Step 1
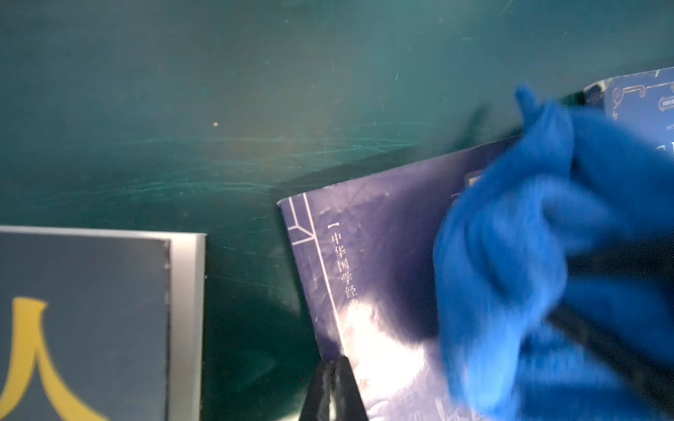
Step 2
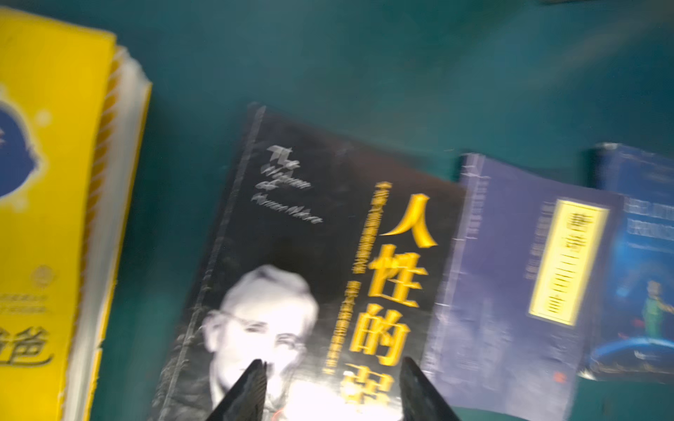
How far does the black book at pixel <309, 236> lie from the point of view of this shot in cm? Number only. 14.5
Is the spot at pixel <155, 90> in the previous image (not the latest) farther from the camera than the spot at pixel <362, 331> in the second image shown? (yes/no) No
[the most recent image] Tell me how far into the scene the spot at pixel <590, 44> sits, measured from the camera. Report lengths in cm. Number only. 22.0
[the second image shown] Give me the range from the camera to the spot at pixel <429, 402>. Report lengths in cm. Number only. 7.0
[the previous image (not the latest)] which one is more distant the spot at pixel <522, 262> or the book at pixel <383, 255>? book at pixel <383, 255>
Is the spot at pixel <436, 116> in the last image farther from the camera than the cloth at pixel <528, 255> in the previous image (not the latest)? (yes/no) Yes
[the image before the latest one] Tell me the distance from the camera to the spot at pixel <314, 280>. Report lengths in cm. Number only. 8.9
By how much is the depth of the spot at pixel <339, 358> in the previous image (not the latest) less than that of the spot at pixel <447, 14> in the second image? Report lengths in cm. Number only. 9.1
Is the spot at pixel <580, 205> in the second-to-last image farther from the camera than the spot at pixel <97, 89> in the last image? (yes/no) No
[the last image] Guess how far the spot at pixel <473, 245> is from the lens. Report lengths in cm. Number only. 18.0
